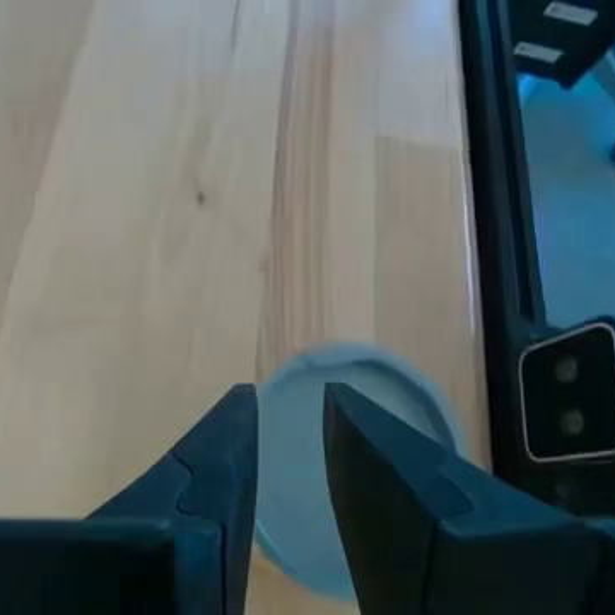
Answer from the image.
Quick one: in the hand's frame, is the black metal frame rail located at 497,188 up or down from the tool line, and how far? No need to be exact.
Go 2 centimetres up.
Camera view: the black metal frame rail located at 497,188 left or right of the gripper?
The answer is right.
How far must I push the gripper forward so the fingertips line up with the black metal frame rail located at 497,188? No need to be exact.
17 centimetres in the pointing direction.
